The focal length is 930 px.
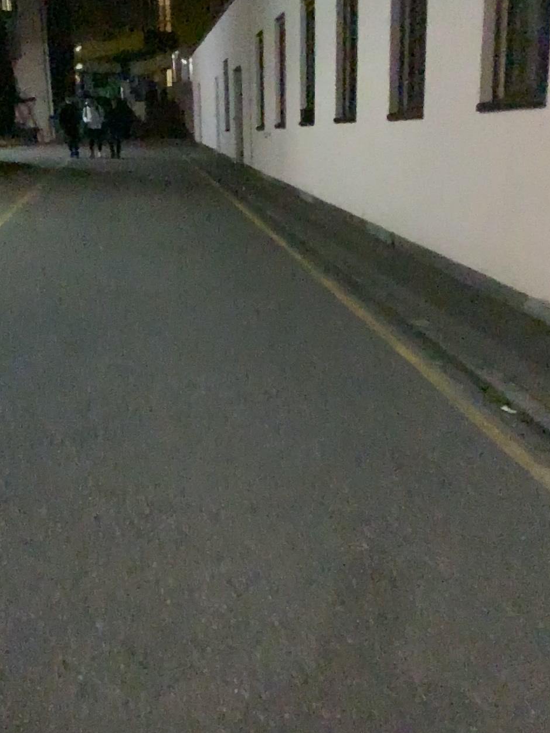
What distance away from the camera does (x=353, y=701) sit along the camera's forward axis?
2265 millimetres

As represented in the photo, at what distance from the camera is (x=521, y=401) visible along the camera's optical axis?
4.55 m

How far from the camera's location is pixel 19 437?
4.01m

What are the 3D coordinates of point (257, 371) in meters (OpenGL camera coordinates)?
(-0.09, -0.03, -5.00)

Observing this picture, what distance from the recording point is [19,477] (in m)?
3.60

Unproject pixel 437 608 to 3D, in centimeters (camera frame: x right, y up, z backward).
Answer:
(47, -71, -270)

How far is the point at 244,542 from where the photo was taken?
3108mm

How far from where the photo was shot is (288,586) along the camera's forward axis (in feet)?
9.26

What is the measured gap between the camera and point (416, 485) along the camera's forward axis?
3598 millimetres

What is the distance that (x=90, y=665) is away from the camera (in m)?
2.38

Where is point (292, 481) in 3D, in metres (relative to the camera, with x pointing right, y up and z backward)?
(0.07, -0.45, -3.62)

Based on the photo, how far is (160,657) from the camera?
2433 mm
